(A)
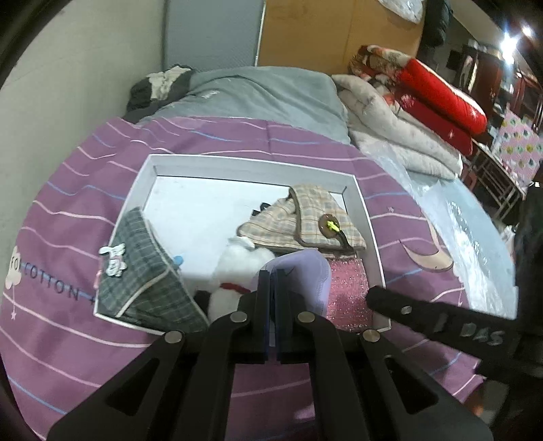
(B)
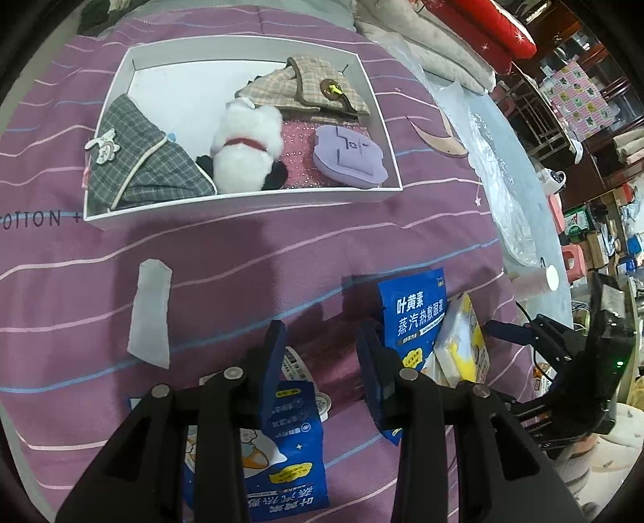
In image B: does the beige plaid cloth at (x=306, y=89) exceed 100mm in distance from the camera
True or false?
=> True
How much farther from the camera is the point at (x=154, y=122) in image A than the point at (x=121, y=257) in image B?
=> 140mm
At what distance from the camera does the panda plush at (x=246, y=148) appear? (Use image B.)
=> 163mm
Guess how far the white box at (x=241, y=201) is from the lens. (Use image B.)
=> 166mm
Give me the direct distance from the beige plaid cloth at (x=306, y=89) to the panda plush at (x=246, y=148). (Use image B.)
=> 82mm
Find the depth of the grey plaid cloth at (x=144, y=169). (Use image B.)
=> 128mm
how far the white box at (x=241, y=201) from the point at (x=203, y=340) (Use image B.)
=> 98mm
